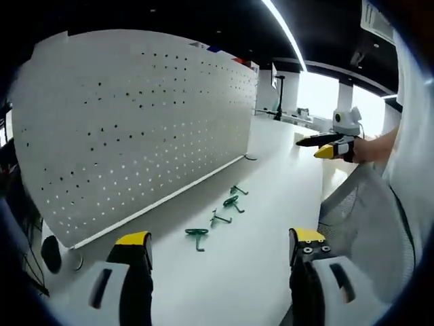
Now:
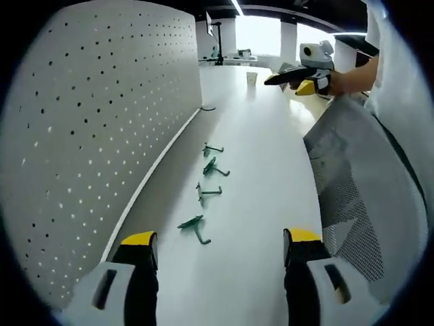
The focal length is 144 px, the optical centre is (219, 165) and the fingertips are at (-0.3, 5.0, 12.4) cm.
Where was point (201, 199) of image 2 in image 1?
[212, 220]
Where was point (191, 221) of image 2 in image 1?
[197, 231]
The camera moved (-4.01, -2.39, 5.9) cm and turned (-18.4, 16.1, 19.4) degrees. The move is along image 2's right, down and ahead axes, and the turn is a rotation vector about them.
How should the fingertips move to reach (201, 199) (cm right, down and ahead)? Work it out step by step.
Same point in image 1: (212, 220)
Lens distortion: too large to triangulate
Depth by eye ≈ 23.3 cm
Right of the camera = (x − centre x) × depth ÷ focal length = (201 − 219) × 23.3 ÷ 144 = -2.9 cm
Down from the camera = (y − centre y) × depth ÷ focal length = (199 − 165) × 23.3 ÷ 144 = 5.5 cm
Offset = (right, down, depth) − fingertips = (-2.9, 5.5, 23.3) − (-0.3, 5.0, 12.4) = (-2.6, 0.5, 10.9) cm
Between the fingers? no
